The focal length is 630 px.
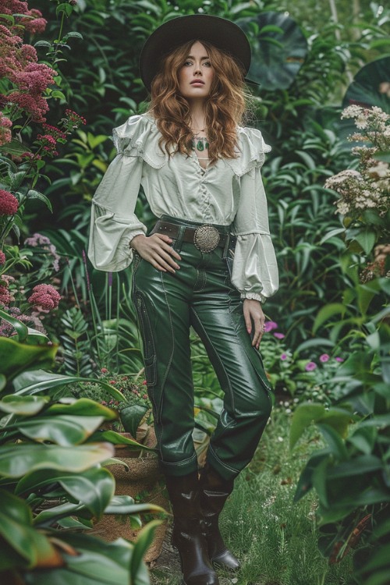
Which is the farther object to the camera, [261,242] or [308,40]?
[308,40]

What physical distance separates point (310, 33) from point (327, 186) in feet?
10.7

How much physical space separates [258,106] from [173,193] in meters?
2.27

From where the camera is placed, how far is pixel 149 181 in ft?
7.88

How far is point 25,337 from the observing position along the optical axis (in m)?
2.04

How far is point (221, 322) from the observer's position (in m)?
2.32

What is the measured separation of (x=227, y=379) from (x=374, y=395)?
94 cm

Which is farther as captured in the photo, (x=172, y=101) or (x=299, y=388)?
(x=299, y=388)

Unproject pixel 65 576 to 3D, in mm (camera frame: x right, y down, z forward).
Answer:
(-255, 559, 1235)

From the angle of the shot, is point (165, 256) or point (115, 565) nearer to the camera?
point (115, 565)

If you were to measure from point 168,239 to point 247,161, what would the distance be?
45 centimetres

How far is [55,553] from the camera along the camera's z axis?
1218 mm

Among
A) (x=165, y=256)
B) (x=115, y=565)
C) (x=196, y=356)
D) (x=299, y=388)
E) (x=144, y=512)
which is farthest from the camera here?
(x=299, y=388)

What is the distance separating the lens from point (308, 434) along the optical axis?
3.64m

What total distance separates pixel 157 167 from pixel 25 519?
4.61ft

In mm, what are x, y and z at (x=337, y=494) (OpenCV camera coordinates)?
(317, 449, 1396)

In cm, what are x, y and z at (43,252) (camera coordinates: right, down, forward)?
(-78, -21, 324)

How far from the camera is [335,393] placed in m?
3.79

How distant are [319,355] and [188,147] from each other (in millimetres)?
2321

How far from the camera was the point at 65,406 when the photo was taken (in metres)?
1.51

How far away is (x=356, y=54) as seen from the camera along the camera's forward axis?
15.5 ft

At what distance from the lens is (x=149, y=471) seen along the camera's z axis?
7.80ft

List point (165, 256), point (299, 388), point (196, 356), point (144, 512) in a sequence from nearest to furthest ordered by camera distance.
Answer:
1. point (144, 512)
2. point (165, 256)
3. point (196, 356)
4. point (299, 388)
